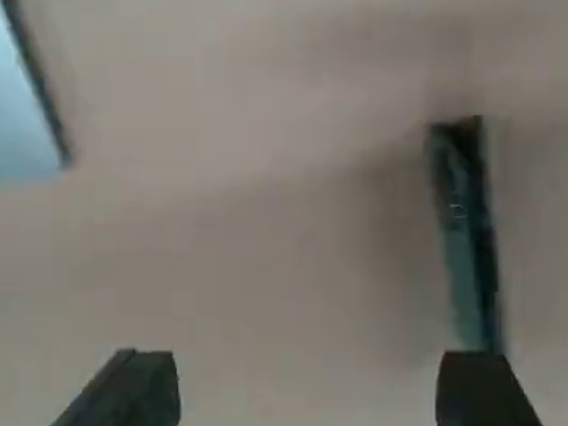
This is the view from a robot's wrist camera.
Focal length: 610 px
Comparing the spot at [136, 60] with the spot at [371, 396], the object at greater depth is the spot at [371, 396].
The range from the camera to the spot at [324, 270] is 391 mm.
Seen from the camera, the spot at [562, 163] lies at a depth of 339 mm.
The camera's distance to the spot at [295, 242] comes out to 384 mm.
The distance from the camera to the spot at [106, 314] is 427 mm.
A string stretched from the spot at [371, 396] to the spot at [305, 354] would measure 58 mm.
From the look of it, the spot at [305, 354] is 423 mm from the camera.
